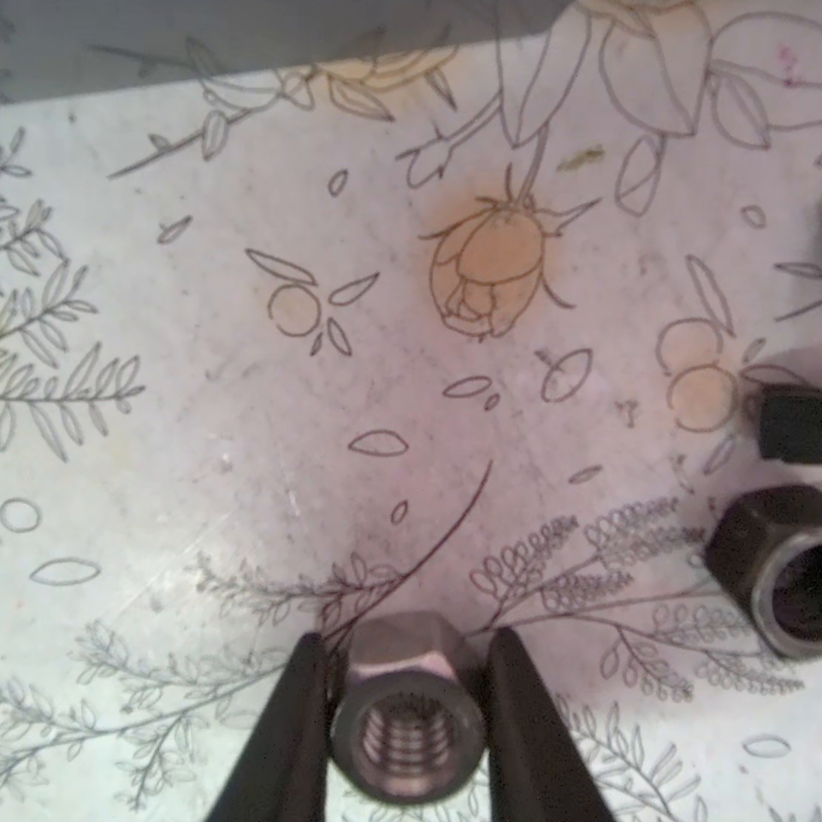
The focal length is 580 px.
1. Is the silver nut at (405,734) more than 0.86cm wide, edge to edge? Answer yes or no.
Yes.
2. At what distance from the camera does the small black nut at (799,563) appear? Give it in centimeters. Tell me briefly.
Roughly 8.7cm from the viewpoint.
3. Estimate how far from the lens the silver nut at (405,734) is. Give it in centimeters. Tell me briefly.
I'd estimate 9.2cm.
